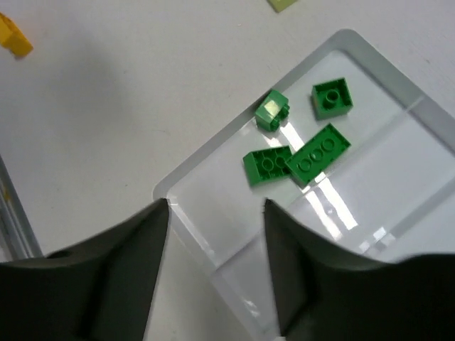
How far in the gripper's pointing direction does the orange-yellow lego located at (13, 40) lie beyond the fingertips? Answer in centimeters. Around 28.0 centimeters.
So is the dark green lego located at (332, 101) left of the fingers, or right of them? Right.
Along the gripper's pointing direction, how far is the fingertip plane from the dark green lego located at (332, 101)? Answer in centimeters. Around 15.0 centimeters.
Does the dark green rectangular plastic brick located at (324, 148) appear on the left or right relative to the tool tip? Right.
lateral delta fingertips to the orange-yellow lego located at (13, 40)
Answer in centimeters. Left: 27.6 centimeters.
am i left of the shallow white plastic tray located at (382, 200)
True or false? True.
